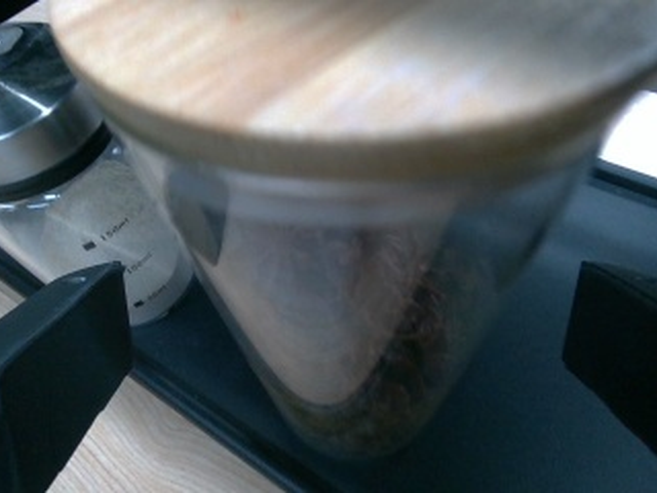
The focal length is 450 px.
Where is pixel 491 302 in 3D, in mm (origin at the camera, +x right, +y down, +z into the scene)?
(69, 24, 193)

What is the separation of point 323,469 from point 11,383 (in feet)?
0.42

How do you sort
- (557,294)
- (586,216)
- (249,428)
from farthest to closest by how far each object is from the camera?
(586,216)
(557,294)
(249,428)

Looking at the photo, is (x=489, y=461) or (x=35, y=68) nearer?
(x=35, y=68)

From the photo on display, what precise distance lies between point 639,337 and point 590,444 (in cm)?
11.1

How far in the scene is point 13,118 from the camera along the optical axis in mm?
109

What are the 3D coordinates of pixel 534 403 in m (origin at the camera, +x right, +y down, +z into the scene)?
(0.077, 0.059, 0.170)

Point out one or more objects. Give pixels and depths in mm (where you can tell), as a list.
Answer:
- jar [358,235]
- steel-capped shaker [40,155]: 114 mm

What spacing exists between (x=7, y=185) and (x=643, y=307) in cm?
14.6

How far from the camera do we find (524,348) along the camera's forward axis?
182 millimetres

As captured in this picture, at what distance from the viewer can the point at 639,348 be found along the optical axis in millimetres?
75

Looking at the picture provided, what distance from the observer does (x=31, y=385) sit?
0.191 feet

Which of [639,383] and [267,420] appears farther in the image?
[267,420]

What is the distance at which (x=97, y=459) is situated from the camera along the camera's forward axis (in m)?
0.17

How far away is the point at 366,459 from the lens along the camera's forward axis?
0.16m

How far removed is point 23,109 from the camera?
11.0cm

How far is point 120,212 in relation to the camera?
0.463 feet

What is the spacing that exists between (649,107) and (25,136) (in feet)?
1.05
